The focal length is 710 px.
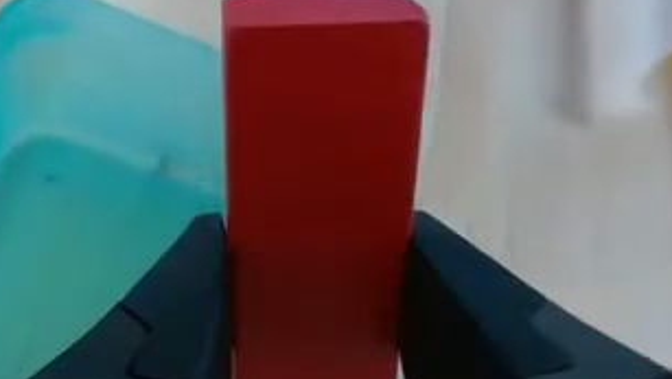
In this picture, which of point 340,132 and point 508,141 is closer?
point 340,132

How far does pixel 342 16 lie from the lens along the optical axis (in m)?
0.08

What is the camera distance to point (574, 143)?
0.36m

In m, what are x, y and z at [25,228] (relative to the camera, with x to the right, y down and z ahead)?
(-0.100, 0.013, 0.219)

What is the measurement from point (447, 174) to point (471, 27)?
9.0 cm

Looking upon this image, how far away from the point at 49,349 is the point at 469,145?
0.20m

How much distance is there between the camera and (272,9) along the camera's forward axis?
0.09 m

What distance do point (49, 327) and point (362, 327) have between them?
5.74 inches

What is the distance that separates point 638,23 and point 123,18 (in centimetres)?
33.3

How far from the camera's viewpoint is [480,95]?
341 millimetres

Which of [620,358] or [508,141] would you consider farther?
[508,141]

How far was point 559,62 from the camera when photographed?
37.8 cm

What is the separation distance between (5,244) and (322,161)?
0.16m

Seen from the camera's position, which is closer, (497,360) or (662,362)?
(497,360)

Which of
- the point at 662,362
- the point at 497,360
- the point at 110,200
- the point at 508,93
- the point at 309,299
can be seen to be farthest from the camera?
the point at 508,93

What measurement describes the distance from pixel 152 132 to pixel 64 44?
0.05m

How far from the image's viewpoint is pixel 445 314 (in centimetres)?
8.1

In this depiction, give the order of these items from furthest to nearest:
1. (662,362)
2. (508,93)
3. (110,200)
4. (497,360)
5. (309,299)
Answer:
1. (508,93)
2. (662,362)
3. (110,200)
4. (309,299)
5. (497,360)

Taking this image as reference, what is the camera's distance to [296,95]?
8.5 centimetres

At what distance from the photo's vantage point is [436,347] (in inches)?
3.28

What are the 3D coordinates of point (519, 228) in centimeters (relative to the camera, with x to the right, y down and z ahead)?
(7.7, 1.6, 31.8)

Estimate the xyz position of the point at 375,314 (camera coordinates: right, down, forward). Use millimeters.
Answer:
(5, 17, 100)

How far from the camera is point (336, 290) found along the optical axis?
0.10m
